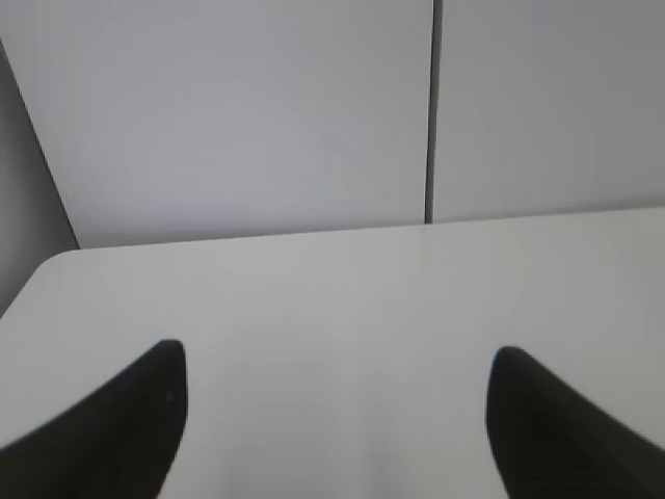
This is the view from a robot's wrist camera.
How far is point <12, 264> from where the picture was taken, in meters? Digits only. 0.543
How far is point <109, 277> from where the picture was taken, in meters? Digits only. 0.513
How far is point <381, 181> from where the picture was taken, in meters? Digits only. 0.556
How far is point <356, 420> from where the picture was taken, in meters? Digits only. 0.348
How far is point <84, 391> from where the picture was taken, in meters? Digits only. 0.388
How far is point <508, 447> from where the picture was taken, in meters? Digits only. 0.100
